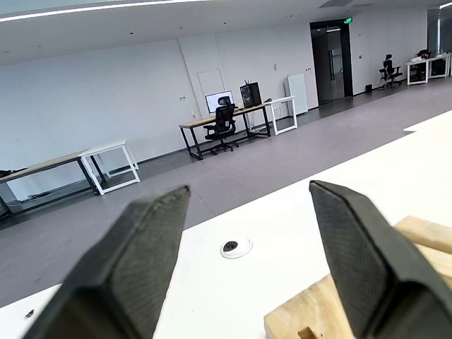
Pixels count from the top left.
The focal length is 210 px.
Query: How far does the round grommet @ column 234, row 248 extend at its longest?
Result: I'd say 6.0 centimetres.
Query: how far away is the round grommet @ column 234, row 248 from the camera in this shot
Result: I'd say 39.5 centimetres.
